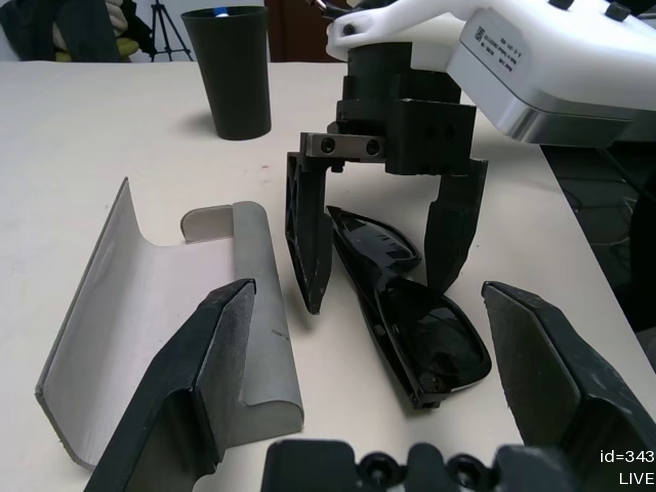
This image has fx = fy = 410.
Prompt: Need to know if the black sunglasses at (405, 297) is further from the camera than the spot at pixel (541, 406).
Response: yes

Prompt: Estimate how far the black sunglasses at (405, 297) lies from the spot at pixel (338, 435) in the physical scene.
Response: approximately 7.1 centimetres

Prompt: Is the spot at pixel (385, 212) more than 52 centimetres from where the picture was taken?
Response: no

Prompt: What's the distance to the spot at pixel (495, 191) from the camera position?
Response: approximately 30.9 centimetres

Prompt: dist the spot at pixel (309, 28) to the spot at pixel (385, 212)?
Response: approximately 97.9 centimetres

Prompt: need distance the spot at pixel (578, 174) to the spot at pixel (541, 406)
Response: approximately 206.4 centimetres

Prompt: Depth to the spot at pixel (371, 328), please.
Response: approximately 20.5 centimetres

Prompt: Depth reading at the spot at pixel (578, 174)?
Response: approximately 179.7 centimetres

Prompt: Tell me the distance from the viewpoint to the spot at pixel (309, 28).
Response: approximately 108.0 centimetres

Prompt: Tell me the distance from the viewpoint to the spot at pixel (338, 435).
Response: approximately 16.2 centimetres

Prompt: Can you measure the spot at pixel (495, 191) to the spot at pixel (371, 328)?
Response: approximately 17.2 centimetres

